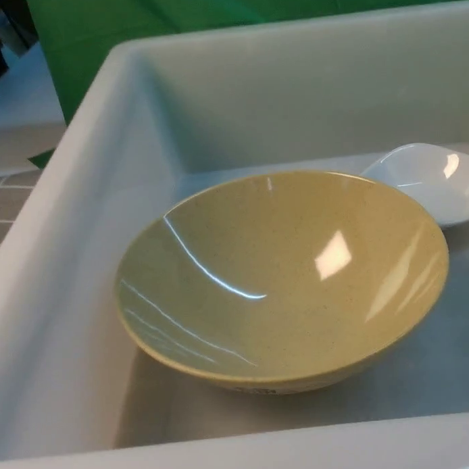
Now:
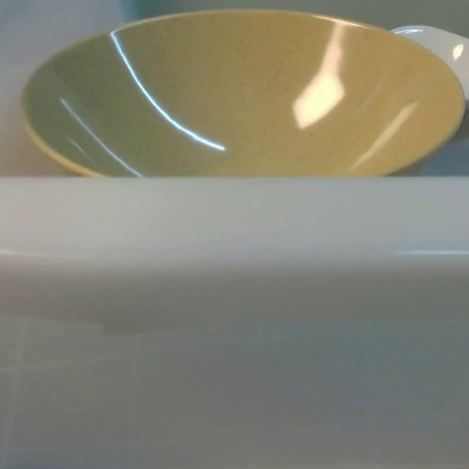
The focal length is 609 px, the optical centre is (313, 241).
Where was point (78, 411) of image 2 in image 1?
out of view
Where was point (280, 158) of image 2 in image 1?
[309, 296]
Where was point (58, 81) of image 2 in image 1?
[134, 275]
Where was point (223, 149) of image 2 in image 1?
[262, 294]
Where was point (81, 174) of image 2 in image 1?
[165, 367]
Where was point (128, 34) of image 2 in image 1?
[177, 214]
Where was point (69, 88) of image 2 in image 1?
[142, 278]
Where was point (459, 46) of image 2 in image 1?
[450, 162]
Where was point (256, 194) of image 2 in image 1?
[298, 451]
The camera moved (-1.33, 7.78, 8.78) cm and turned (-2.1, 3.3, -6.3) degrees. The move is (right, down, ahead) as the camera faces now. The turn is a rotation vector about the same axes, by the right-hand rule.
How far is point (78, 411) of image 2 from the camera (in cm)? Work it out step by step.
In image 1: out of view, so can't triangulate
Depth ≈ 18.8 cm
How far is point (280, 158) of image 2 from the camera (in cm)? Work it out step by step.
In image 1: (309, 296)
Lens distortion: small
Without the rotation = (309, 296) rotated by (2.1, -3.3, 6.3) degrees = (269, 271)
Disparity in y = 271 - 158 = 113 px
Pixels from centre = 271 - 241 = 30 px
Depth = (focal length * move down - pixels from centre * move ahead) / disparity = (609 * 7.78 - 30 * 8.78) / 113 = (4738.02 - 263.4) / 113 = 4474.62 / 113 = 39.6 cm
